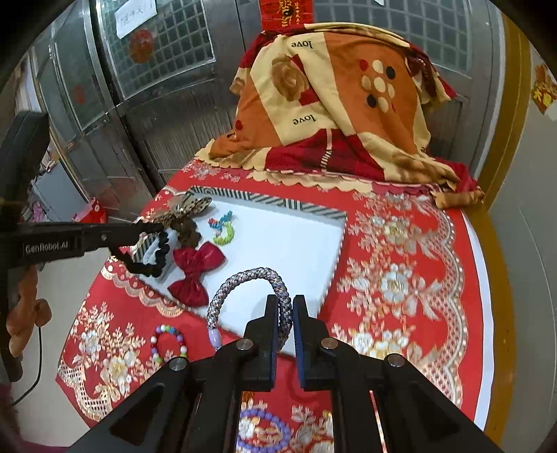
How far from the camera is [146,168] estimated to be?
1090mm

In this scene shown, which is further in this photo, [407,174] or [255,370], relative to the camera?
[407,174]

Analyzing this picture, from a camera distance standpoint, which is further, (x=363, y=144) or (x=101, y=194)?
(x=101, y=194)

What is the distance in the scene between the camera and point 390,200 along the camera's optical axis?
0.388m

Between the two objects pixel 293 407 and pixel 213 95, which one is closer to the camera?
pixel 293 407

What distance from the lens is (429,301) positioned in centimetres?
25.4

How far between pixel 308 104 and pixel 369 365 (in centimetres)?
56.8

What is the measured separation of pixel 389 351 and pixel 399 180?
352mm

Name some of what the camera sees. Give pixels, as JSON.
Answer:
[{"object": "purple bead bracelet", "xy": [264, 432]}, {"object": "silver braided bracelet", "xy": [243, 282]}, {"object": "black hair tie", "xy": [153, 258]}]

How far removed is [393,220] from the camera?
1.167 feet

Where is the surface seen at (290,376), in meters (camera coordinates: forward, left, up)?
(0.227, -0.012, -0.156)

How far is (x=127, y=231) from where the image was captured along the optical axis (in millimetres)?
156

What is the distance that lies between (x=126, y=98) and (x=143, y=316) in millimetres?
1138

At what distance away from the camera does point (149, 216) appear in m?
0.442

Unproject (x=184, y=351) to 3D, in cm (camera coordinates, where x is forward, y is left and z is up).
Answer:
(24.9, 13.2, -14.3)

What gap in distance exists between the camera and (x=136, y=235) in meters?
0.166

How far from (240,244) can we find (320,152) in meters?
0.292

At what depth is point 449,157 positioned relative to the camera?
1.704 feet
